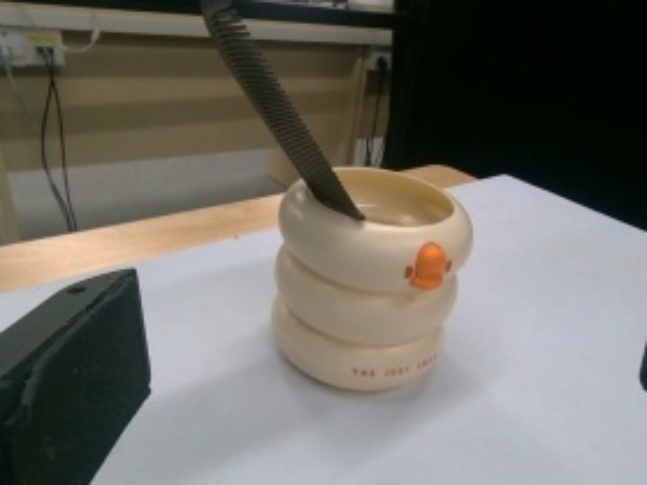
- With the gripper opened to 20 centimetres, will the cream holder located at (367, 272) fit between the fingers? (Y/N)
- Y
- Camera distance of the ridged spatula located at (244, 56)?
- Approximately 19.4 centimetres
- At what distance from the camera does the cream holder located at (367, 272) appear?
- Approximately 23.4 centimetres
